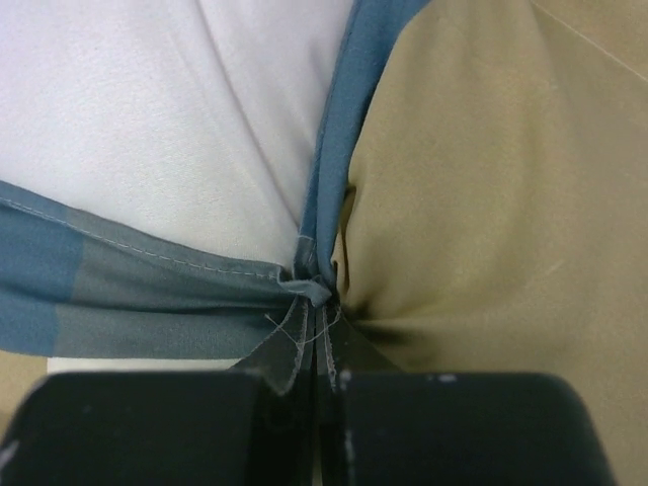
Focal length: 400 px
<question>Give me the range from the camera to the pillowcase at pixel (182, 289). In cm, please. Tell me briefly.</question>
<answer>The camera is separated from the pillowcase at pixel (182, 289) by 13.0 cm.</answer>
<question>Let me know the depth of the spot at pixel (316, 234). In cm, please. Tell me briefly.</question>
<answer>The camera is separated from the spot at pixel (316, 234) by 12.7 cm.</answer>
<question>In this picture, how far from the camera is the spot at pixel (627, 64)? In cm, please. Tell me briefly.</question>
<answer>In camera coordinates, the spot at pixel (627, 64) has a depth of 12.3 cm.</answer>
